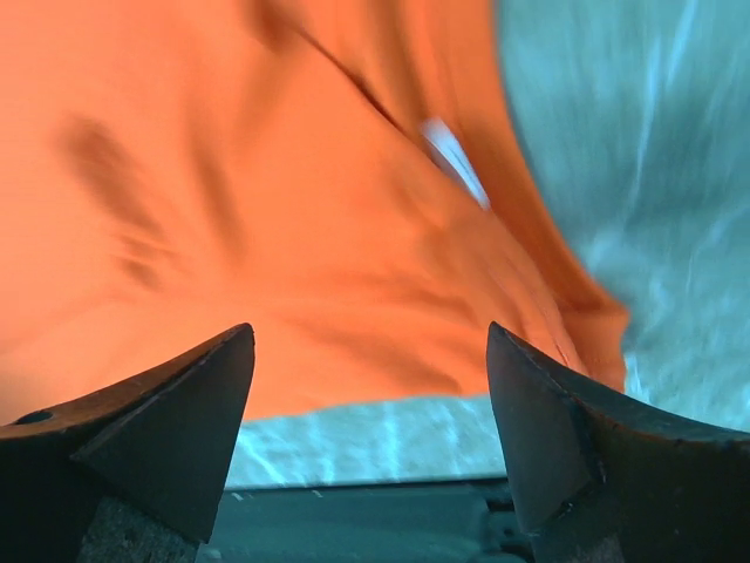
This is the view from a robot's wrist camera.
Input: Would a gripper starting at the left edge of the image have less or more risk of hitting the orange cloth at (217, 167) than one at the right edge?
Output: more
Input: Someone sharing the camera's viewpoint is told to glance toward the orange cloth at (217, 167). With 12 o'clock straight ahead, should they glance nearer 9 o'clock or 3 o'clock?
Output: 9 o'clock
